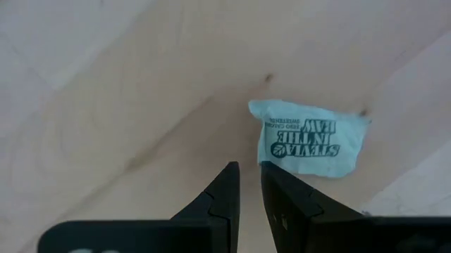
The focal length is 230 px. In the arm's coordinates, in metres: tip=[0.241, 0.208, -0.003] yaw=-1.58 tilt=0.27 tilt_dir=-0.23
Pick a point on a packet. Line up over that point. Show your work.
Packet: at (310, 137)
Where the gripper would land: (246, 165)
Gap right in the picture ≈ 0.031 m
Gap up in the picture ≈ 0.015 m
Picture right, in the arm's axes = (cos(yaw), sin(yaw)) = (cos(-1.58), sin(-1.58)) = (-0.009, -1.000)
Picture up, in the arm's axes = (-sin(yaw), cos(yaw)) = (1.000, -0.009)
Move = gap right · picture right + gap up · picture up = 0.031 · (-0.009, -1.000) + 0.015 · (1.000, -0.009) = (0.015, -0.031) m
Target = tip + move = (0.241, 0.208) + (0.015, -0.031) = (0.256, 0.177) m
Length of the move = √(0.015² + (-0.031)²) = 0.034 m
Lined up already (within 0.02 m)? 0.034 ≥ 0.02, so no
